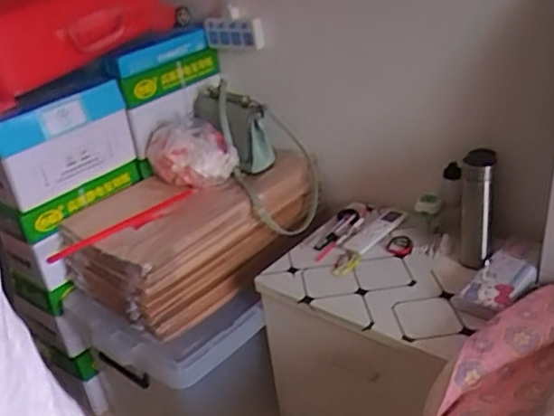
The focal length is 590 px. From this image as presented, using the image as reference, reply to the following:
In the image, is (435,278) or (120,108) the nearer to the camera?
(435,278)

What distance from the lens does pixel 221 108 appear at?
1504 mm

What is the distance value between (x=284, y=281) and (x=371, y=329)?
226 millimetres

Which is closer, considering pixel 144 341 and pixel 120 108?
pixel 144 341

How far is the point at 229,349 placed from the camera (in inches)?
48.72

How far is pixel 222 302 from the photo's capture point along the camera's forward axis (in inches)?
49.83

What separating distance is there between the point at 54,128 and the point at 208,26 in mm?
519

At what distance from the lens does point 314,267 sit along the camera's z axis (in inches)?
47.68

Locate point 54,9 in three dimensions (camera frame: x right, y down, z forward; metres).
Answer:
(-0.471, -0.420, 1.240)

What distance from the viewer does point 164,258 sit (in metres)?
1.219

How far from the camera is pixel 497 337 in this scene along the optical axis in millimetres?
903

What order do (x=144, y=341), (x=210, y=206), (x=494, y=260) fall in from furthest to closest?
(x=210, y=206)
(x=144, y=341)
(x=494, y=260)

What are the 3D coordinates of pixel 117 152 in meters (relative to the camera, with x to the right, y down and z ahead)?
(-0.395, -0.138, 1.455)

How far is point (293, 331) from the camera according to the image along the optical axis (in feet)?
3.969

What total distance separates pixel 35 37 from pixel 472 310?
104.3 centimetres

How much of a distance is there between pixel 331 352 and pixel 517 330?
0.372 m

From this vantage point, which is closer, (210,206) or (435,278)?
(435,278)

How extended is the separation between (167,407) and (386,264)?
581 millimetres

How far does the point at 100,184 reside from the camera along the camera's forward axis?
142.9cm

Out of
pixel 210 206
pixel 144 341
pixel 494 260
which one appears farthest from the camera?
pixel 210 206

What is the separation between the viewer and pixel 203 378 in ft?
4.035

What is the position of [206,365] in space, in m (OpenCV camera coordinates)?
(-0.145, 0.323, 1.200)

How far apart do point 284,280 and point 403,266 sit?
24.2 centimetres
